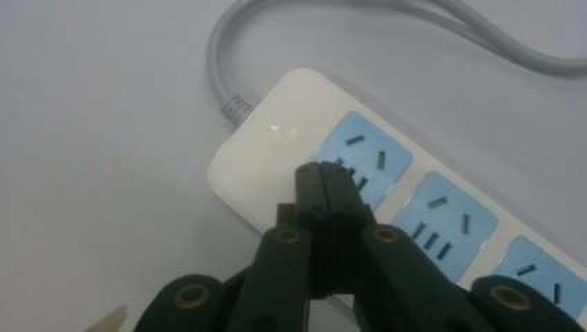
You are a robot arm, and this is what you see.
[request] In this picture, how far from the camera is the point at column 115, row 224, in centimeters? Reply in plain English.
[reply] The distance from the camera to the point at column 115, row 224 comes out to 15.6 cm.
[request] In this picture, how far from the camera is the point at column 240, row 51, in centimeters? Reply in plain English.
[reply] The distance from the camera to the point at column 240, row 51 comes out to 17.1 cm.
[request] In this picture, how far from the camera is the point at column 457, row 169, in centimeters? Reply in plain English.
[reply] The distance from the camera to the point at column 457, row 169 comes out to 15.6 cm.
[request] In this picture, how far from the camera is the power strip at column 386, row 208, in centimeters? Reply in plain English.
[reply] The distance from the camera to the power strip at column 386, row 208 comes out to 12.4 cm.
[request] In this picture, how far from the camera is the point at column 150, row 235, in centimeters? Reply in plain English.
[reply] The distance from the camera to the point at column 150, row 235 comes out to 15.5 cm.
[request] In this picture, how far from the camera is the point at column 375, row 165, in centimeters? Reply in plain English.
[reply] The distance from the camera to the point at column 375, row 165 comes out to 12.7 cm.
[request] what depth is the point at column 308, row 121 at
Use centimeters. Reply in plain English.
[reply] The camera is separated from the point at column 308, row 121 by 13.2 cm.
